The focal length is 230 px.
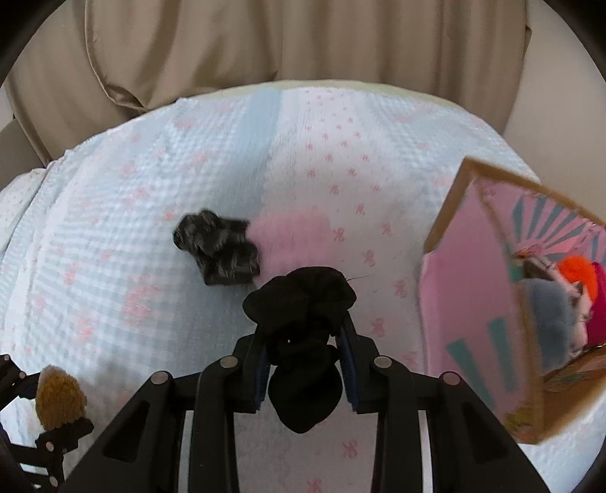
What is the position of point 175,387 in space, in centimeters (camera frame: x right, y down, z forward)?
(-4.7, 4.7, 6.7)

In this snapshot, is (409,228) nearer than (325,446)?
No

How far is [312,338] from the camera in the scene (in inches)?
3.97

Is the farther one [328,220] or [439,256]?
[328,220]

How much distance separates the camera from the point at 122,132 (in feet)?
1.397

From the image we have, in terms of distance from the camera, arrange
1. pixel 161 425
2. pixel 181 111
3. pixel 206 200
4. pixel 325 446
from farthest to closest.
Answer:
pixel 181 111 → pixel 206 200 → pixel 325 446 → pixel 161 425

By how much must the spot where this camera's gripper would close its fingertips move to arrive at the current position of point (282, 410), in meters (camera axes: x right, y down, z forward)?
(-0.011, 0.032, -0.039)

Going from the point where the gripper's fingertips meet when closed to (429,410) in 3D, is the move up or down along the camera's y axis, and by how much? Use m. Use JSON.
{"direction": "down", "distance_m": 0.019}

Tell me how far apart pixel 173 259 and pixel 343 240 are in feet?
0.539

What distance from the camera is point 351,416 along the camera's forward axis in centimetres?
13.1

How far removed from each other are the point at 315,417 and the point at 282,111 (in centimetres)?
43.7

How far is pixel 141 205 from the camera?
250 mm

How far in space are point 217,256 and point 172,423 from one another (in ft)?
0.426

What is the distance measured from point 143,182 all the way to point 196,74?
46.7 cm

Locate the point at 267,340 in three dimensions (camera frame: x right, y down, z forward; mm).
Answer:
(-16, 35, 98)

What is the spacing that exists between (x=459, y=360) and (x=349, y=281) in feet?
0.350

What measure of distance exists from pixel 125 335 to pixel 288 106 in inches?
17.25

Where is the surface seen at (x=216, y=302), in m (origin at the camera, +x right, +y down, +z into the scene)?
(-0.071, 0.035, 0.181)

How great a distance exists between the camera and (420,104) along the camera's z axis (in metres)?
0.393

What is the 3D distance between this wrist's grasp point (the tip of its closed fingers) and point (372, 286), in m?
0.078

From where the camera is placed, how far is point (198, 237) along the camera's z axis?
16.9 centimetres

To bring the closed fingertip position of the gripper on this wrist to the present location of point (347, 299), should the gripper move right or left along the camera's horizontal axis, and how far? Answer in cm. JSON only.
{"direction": "right", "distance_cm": 2.1}

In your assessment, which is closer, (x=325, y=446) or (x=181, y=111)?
(x=325, y=446)

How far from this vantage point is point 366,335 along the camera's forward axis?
0.162m

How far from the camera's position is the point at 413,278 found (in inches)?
7.24

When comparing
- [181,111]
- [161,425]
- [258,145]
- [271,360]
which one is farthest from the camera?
[181,111]

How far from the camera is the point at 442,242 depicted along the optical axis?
153 mm
